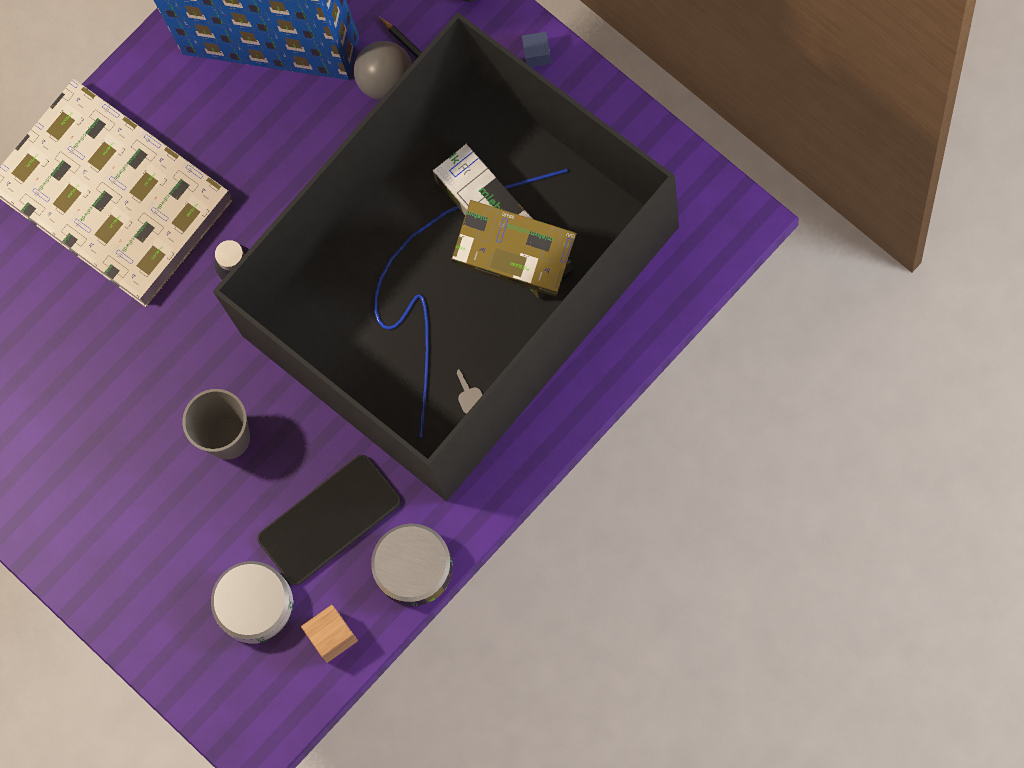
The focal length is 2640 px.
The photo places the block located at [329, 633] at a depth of 9.2 ft.
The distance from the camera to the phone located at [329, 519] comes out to 9.4 ft.
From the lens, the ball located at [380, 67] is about 9.6 ft away.
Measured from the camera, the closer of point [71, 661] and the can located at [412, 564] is the can located at [412, 564].
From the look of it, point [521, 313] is 9.6 ft from the camera.
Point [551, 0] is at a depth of 12.6 ft.
